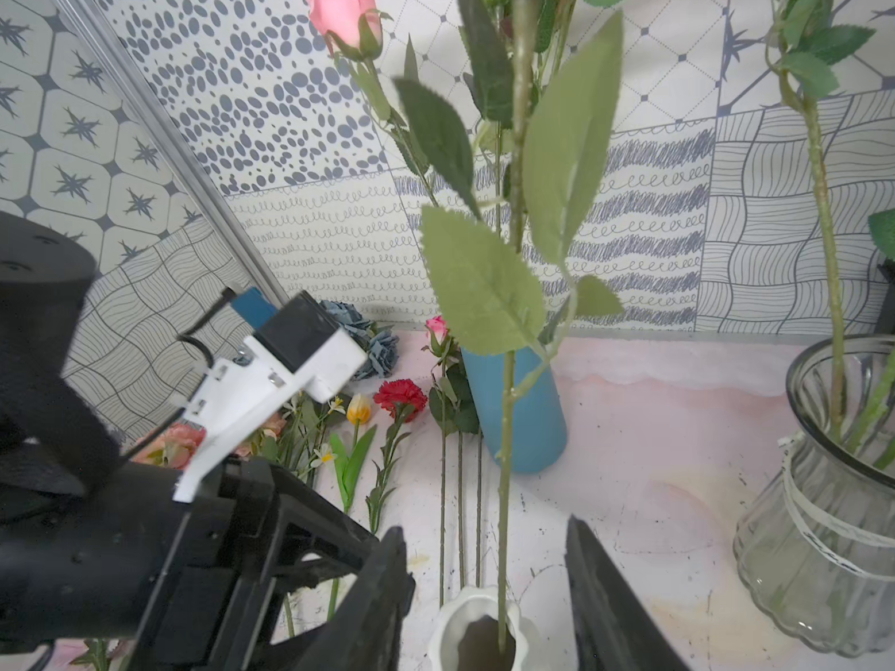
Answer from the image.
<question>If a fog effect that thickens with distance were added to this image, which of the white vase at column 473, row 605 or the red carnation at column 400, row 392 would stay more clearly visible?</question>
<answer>The white vase</answer>
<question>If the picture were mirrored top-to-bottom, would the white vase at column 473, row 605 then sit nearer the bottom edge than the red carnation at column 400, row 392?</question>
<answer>No</answer>
